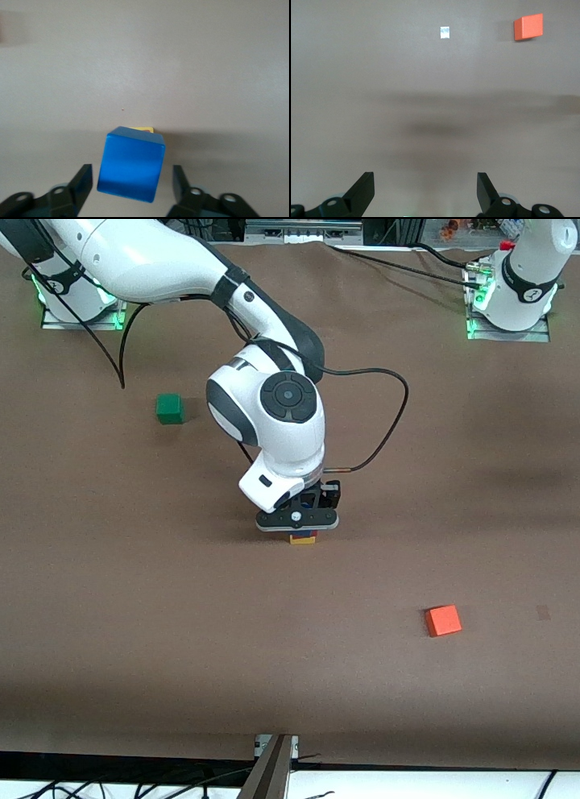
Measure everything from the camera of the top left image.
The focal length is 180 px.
### Please report the distance between the lens and the spot at pixel 240,169. In m, please. Number only.
0.285

### Depth estimate for the blue block @ 131,169, please. In m, please. Number only.
0.150

### What's the depth of the spot at pixel 74,119 in this frame, in m? Number only.
0.292

### How far away from the viewer does the spot at pixel 178,175 sit, in m? Number only.
0.134

### Depth of the spot at pixel 248,171 from the viewer, in m? Number only.
0.285

### Camera-to-spot at pixel 75,129 range, in m? Number only.
0.292

### How far is the spot at pixel 23,63 from where the picture was taken, in m? Number only.
0.291

### Need depth of the spot at pixel 114,15 from the camera. In m, please. Number only.
0.283

